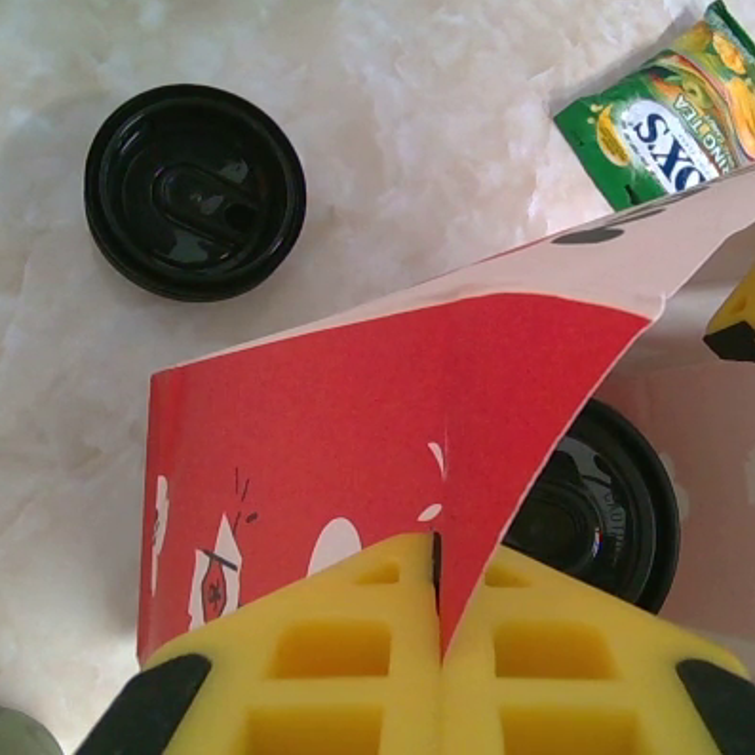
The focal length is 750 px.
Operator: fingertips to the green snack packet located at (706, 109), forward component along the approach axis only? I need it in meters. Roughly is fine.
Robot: Approximately 0.38 m
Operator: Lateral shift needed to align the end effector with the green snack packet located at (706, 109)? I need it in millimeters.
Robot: 155 mm right
